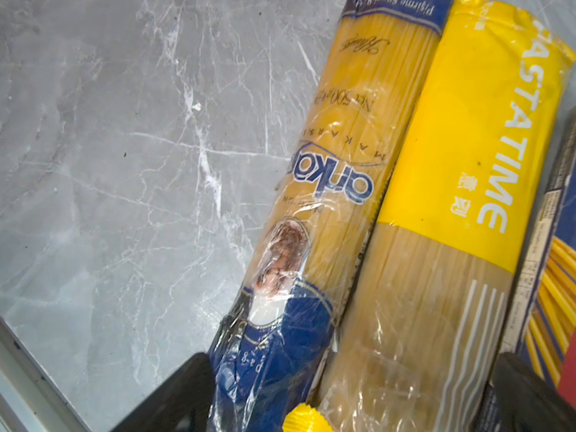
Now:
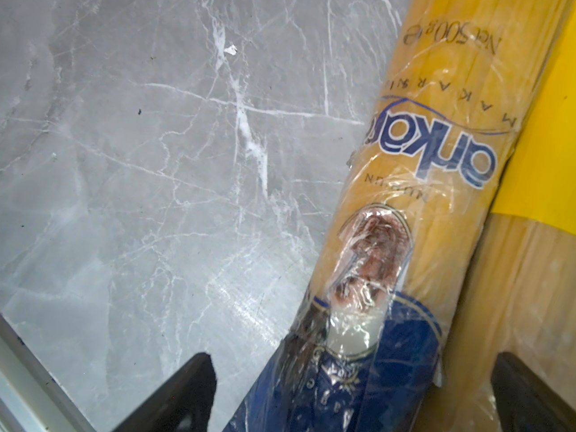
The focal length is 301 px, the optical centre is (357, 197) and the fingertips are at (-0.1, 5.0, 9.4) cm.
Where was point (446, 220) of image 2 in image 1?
[334, 226]
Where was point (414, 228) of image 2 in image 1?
[312, 232]
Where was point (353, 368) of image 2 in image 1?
[264, 333]
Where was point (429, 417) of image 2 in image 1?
[325, 373]
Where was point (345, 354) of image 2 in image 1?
[260, 324]
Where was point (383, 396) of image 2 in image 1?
[285, 353]
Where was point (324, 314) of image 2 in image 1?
[248, 297]
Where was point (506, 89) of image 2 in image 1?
[377, 135]
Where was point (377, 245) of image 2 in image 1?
[286, 245]
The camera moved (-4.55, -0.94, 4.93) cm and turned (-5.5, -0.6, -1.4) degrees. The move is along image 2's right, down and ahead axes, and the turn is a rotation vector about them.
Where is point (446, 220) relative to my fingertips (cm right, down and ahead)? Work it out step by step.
Match in image 1: (334, 226)
Lens distortion: small
Corrected for the turn = (334, 226) rotated by (5.5, 0.6, 1.4) degrees = (337, 196)
Disparity in x = 337 − 446 = -109 px
Pixels from centre = 337 − 357 = -20 px
Depth = (focal length × move right − pixels from centre × move ahead) ÷ disparity = (301 × (-4.55) − (-20) × 4.93) ÷ (-109) = (-1369.55 − (-98.6)) ÷ (-109) = -1270.95 ÷ (-109) = 11.7 cm
Right of the camera = (x − centre x) × depth ÷ focal length = (446 − 357) × 11.7 ÷ 301 = 3.5 cm
Down from the camera = (y − centre y) × depth ÷ focal length = (220 − 197) × 11.7 ÷ 301 = 0.9 cm
Offset = (right, down, depth) − fingertips = (3.5, 0.9, 11.7) − (-0.1, 5.0, 9.4) = (3.6, -4.1, 2.3) cm
Between the fingers? no
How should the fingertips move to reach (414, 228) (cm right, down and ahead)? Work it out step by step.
Match in image 1: (312, 232)
Lens distortion: small
Corrected for the turn = (312, 232) rotated by (5.5, 0.6, 1.4) degrees = (315, 202)
Disparity in x = 315 − 414 = -99 px
Pixels from centre = 315 − 357 = -42 px
Depth = (focal length × move right − pixels from centre × move ahead) ÷ disparity = (301 × (-4.55) − (-42) × 4.93) ÷ (-99) = (-1369.55 − (-207.06)) ÷ (-99) = -1162.49 ÷ (-99) = 11.7 cm
Right of the camera = (x − centre x) × depth ÷ focal length = (414 − 357) × 11.7 ÷ 301 = 2.2 cm
Down from the camera = (y − centre y) × depth ÷ focal length = (228 − 197) × 11.7 ÷ 301 = 1.2 cm
Offset = (right, down, depth) − fingertips = (2.2, 1.2, 11.7) − (-0.1, 5.0, 9.4) = (2.3, -3.8, 2.3) cm
Between the fingers? no
